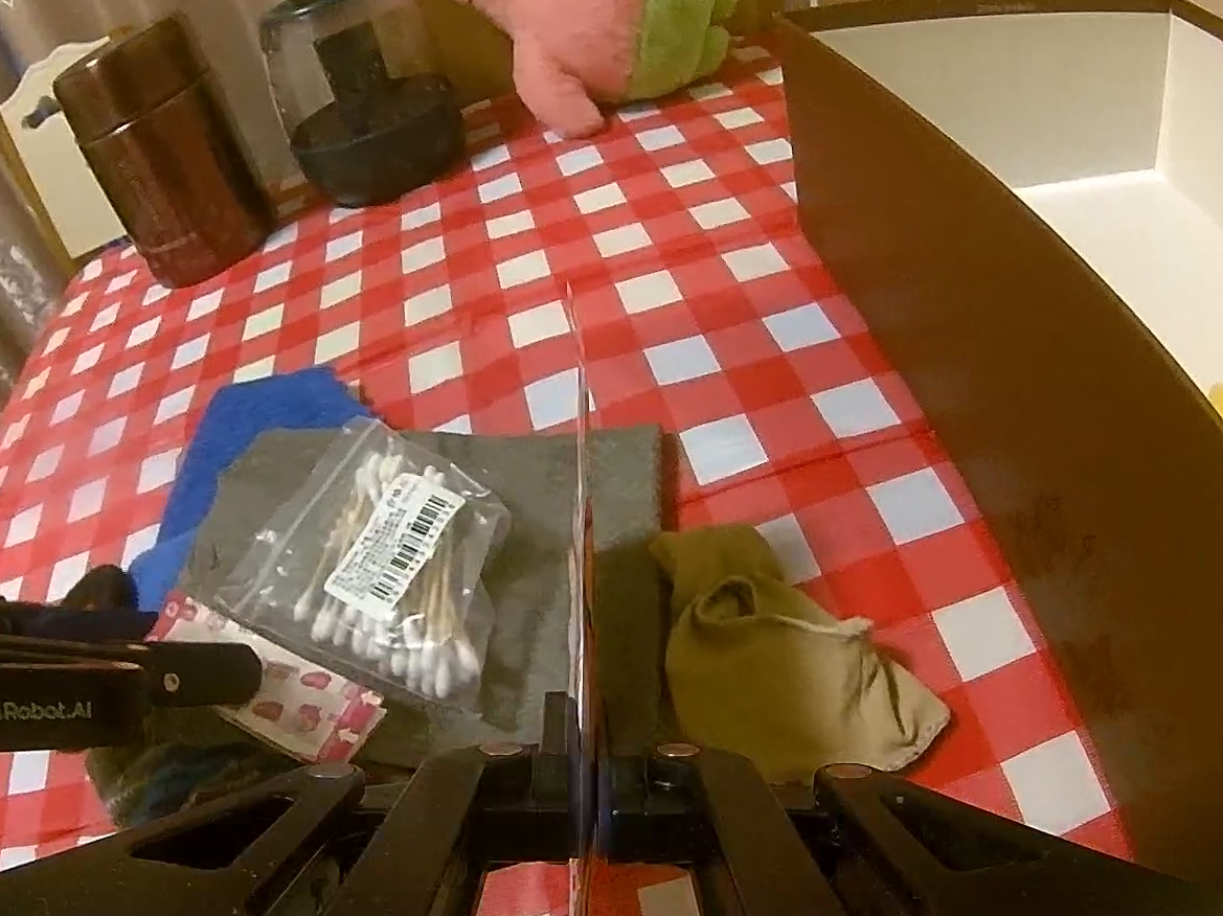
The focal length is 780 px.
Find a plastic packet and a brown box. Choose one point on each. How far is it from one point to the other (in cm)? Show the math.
Plastic packet: pixel (361, 575), depth: about 24.5 cm
Brown box: pixel (1082, 211), depth: about 32.4 cm
Offset across the image: about 38.1 cm
Depth offset = 32.4 - 24.5 = 7.9 cm
Straight-line distance = sqrt(offset across the image^2 + depth offset^2) = sqrt(38.1^2 + 7.9^2) = 38.9 cm
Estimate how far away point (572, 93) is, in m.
0.465
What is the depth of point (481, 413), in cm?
33.4
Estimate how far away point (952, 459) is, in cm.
25.3
